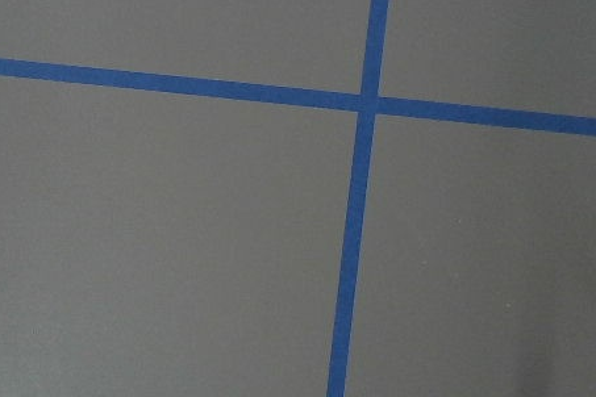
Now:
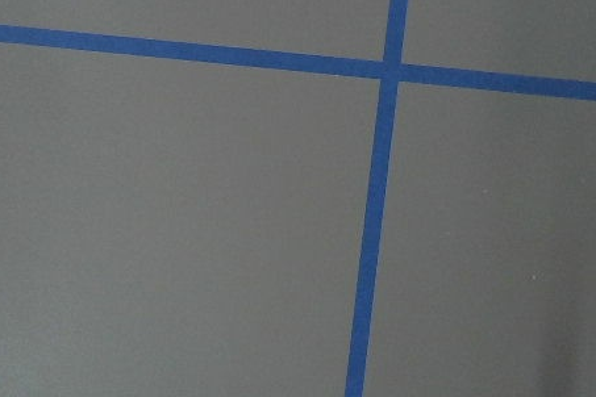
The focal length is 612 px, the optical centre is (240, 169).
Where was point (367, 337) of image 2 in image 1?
[345, 363]
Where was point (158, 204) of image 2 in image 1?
[141, 232]
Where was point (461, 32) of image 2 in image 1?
[437, 65]
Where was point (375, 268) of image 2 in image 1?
[353, 296]
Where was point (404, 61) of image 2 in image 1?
[381, 94]
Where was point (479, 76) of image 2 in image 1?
[455, 109]
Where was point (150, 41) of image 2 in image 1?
[133, 73]
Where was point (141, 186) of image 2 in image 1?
[125, 214]
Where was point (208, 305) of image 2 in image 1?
[190, 331]
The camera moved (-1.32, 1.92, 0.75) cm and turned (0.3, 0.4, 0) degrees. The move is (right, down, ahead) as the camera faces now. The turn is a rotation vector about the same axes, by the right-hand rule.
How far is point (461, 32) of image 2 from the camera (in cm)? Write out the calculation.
Match in image 1: (437, 65)
Lens distortion: small
Without the rotation = (437, 65) rotated by (-0.3, -0.4, 0) degrees = (432, 69)
Parallax in y = 69 - 32 = 37 px
Pixels from centre = 69 - 169 = -100 px
Depth = (focal length * move down - pixels from centre * move ahead) / parallax = (612 * 1.92 - (-100) * 0.75) / 37 = (1175.04 - (-75)) / 37 = 1250.04 / 37 = 33.8 cm
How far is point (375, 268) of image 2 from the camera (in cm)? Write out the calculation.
Match in image 1: (353, 296)
Lens distortion: small
Without the rotation = (353, 296) rotated by (-0.3, -0.4, 0) degrees = (349, 299)
Parallax in y = 299 - 268 = 31 px
Pixels from centre = 299 - 169 = 130 px
Depth = (focal length * move down - pixels from centre * move ahead) / parallax = (612 * 1.92 - 130 * 0.75) / 31 = (1175.04 - 97.5) / 31 = 1077.54 / 31 = 34.8 cm
